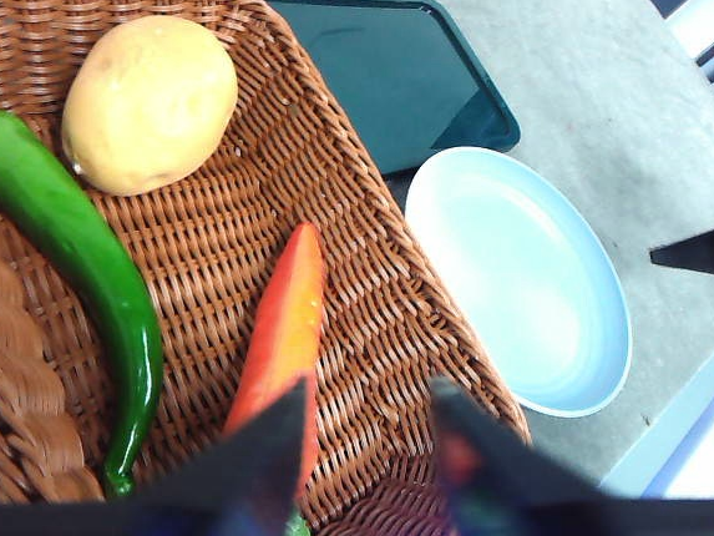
The real-world distance between the spot at pixel [232, 206] and the green pepper at [80, 259] is approximately 98 mm.
The actual distance between the carrot at [279, 338] and the spot at pixel [446, 484] is close to 174 mm.
The 3D distance between the spot at pixel [395, 183] and the spot at pixel [482, 373] comes to 169 mm.
Comparing the spot at pixel [663, 525] with the spot at pixel [395, 183], the nearer to the camera is the spot at pixel [663, 525].
